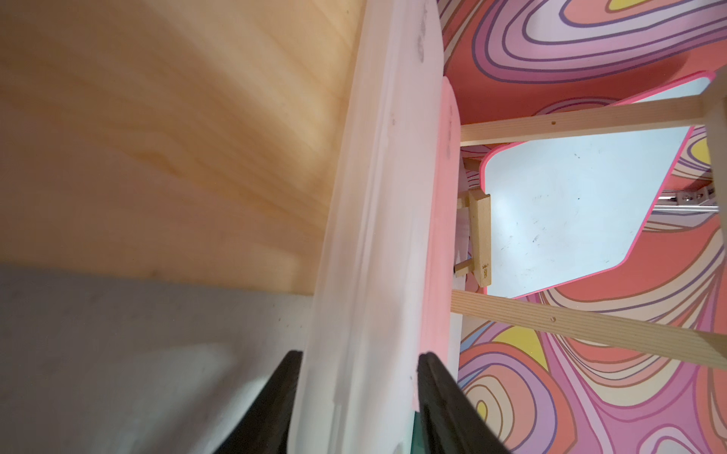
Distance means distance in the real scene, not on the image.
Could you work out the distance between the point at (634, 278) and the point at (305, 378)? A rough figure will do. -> From the point at (634, 278) to the point at (305, 378) it is 0.76m.
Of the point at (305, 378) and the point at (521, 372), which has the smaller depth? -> Out of the point at (305, 378) and the point at (521, 372), closest to the camera is the point at (305, 378).
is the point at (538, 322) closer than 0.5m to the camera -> yep
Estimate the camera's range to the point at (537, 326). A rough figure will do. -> The camera depth at the point at (537, 326) is 0.20m.
